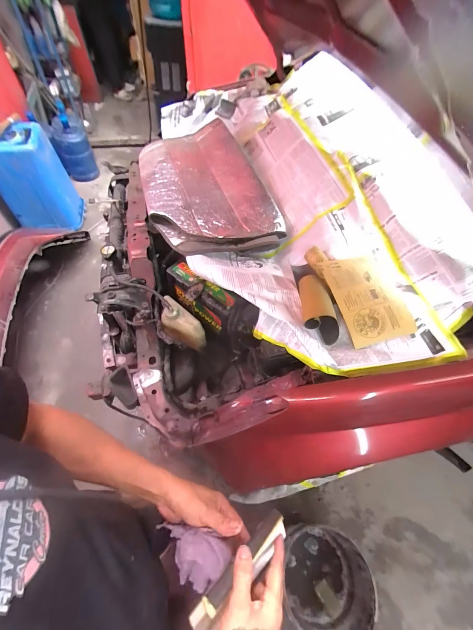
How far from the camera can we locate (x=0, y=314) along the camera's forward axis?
117.8 centimetres

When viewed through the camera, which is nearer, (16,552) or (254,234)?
(16,552)

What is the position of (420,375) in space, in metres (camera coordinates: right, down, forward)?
(0.350, 0.116, 0.504)

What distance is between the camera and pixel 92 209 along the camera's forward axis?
2.235 metres

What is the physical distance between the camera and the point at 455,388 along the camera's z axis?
19.95 inches

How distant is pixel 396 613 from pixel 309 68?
91.63 inches

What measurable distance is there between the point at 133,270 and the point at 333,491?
1.251 meters

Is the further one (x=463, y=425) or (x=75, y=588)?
(x=463, y=425)

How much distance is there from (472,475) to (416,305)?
1.206 m

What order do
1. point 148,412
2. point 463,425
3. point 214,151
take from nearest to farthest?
1. point 463,425
2. point 148,412
3. point 214,151

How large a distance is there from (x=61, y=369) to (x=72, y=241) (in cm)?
98.7

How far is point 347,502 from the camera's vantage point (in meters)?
1.170

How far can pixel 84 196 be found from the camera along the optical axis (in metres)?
2.355

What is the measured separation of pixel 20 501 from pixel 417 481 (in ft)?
4.748

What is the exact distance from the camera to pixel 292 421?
1.737ft

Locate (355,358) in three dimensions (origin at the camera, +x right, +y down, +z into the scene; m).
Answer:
(0.245, 0.090, 0.547)

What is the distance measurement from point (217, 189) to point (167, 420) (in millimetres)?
768

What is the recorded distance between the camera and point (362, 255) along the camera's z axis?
0.672 m

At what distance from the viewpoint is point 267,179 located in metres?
0.935

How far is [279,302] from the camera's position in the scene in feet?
2.045

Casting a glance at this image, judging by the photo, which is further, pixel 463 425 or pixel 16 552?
pixel 463 425

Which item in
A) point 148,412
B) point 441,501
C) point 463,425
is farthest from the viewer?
point 441,501

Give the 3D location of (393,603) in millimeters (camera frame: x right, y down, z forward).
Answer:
(595, 1093, 1001)
